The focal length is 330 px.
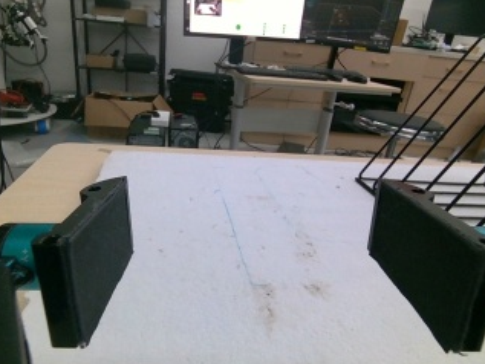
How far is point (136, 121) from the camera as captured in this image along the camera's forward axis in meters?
1.621

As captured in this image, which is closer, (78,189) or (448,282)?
(448,282)

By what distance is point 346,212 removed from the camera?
0.348m

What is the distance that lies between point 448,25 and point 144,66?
102.88 inches

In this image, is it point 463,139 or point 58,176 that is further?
point 463,139

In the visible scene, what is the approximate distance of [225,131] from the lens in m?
2.832

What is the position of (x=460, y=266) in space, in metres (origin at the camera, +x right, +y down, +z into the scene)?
(0.045, 0.018, 0.072)

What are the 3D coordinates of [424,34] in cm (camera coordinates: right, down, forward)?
(149.1, -121.6, 282.4)

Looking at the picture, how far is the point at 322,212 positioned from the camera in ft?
1.121

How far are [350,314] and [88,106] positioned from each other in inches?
100.09

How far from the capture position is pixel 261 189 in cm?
37.4

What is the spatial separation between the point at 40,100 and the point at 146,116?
146.2 cm

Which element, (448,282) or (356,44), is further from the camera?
(356,44)

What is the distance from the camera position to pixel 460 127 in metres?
2.877

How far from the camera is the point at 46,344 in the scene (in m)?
0.165

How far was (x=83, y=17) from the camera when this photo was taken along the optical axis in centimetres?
254.3

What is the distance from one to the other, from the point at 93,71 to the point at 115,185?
3.327m
